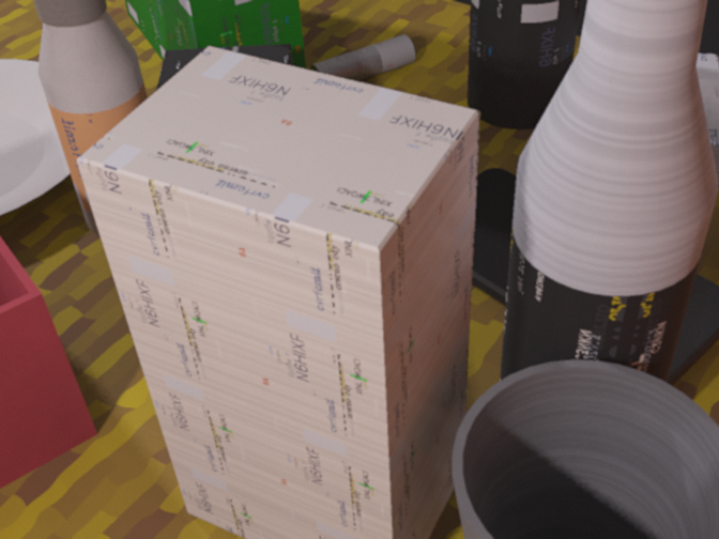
1. Could you tell me how far apart the surface at (x=92, y=32) and the battery @ (x=369, y=60) really are? Measure in mm.
201 millimetres.
2. Could you tell me how far apart the box @ (x=296, y=291) and the surface at (x=686, y=327) really are? Measure in mm.
235 millimetres.
3. Could you tell me how far apart the surface at (x=657, y=67) and the surface at (x=559, y=113) really are? Measure in mm.
32 millimetres.
4. Could you tell me how far apart the surface at (x=187, y=276) and the surface at (x=586, y=450) really are? Measure in mm.
145 millimetres.
5. distance from camera to the surface at (x=686, y=327)? Measure in mm.
413 millimetres.
6. Does the battery @ (x=369, y=60) appear deeper in the image than the box @ (x=296, y=291)? Return a boolean.
True
7. What is the distance between the camera and the surface at (x=134, y=395)? Measure in mm.
412 millimetres.
8. Do you think the surface at (x=657, y=67) or the surface at (x=586, y=450) is closer to the camera?
The surface at (x=657, y=67).
